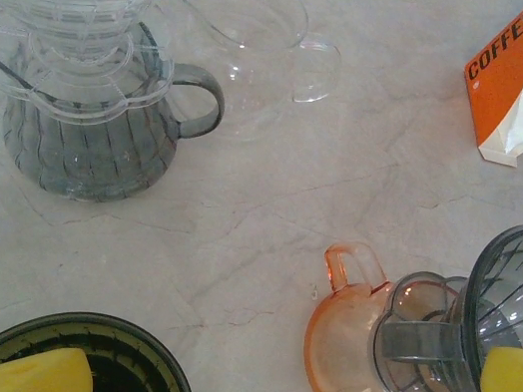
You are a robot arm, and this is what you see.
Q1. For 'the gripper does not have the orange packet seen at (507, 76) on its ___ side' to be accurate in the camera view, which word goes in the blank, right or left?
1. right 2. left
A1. 2

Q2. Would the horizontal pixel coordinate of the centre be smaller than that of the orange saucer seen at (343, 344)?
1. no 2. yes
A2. 2

